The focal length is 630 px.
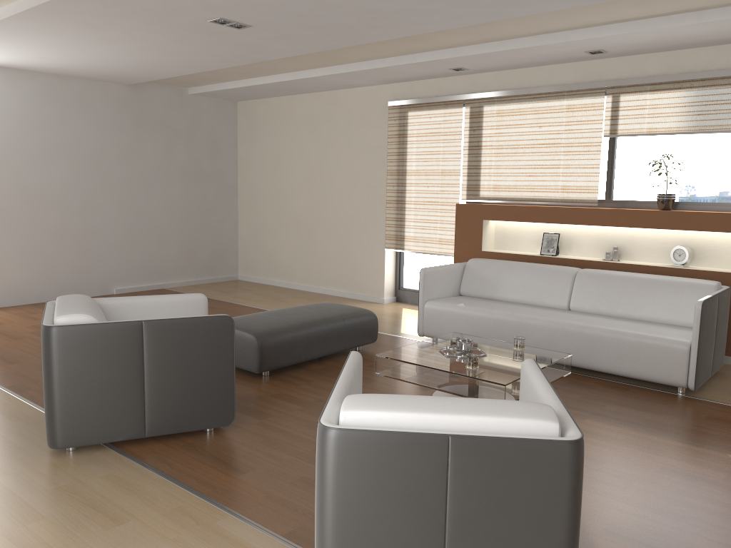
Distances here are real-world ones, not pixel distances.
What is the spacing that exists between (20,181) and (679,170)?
6.56 meters

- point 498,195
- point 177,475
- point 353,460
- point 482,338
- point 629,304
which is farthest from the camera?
point 498,195

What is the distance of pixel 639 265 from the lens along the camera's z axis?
214 inches

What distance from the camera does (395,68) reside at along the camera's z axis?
6.20 meters

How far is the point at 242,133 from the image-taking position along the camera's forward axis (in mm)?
8841

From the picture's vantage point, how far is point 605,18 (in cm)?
459

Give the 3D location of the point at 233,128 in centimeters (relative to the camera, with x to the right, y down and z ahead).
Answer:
(-184, -203, 884)

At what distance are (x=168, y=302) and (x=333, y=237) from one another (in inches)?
163

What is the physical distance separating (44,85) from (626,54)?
5.90 metres

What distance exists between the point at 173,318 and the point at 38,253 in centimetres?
466

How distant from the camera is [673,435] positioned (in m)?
3.53

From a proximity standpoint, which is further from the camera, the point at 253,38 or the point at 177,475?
the point at 253,38

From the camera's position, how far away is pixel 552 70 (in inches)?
232

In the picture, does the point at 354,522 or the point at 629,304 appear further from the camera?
the point at 629,304

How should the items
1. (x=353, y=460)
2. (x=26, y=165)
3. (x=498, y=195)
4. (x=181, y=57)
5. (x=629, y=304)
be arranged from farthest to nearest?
(x=26, y=165)
(x=498, y=195)
(x=181, y=57)
(x=629, y=304)
(x=353, y=460)

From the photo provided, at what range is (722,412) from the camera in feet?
12.8

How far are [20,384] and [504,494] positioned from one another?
11.9 ft

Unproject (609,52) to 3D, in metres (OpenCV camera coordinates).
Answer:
(2.06, -1.87, 5.33)

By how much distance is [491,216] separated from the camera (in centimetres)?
632

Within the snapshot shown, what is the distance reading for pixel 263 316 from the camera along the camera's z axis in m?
4.84

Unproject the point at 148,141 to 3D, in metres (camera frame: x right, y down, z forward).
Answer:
(-2.71, -1.65, 7.88)

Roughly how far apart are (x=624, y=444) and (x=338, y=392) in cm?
204
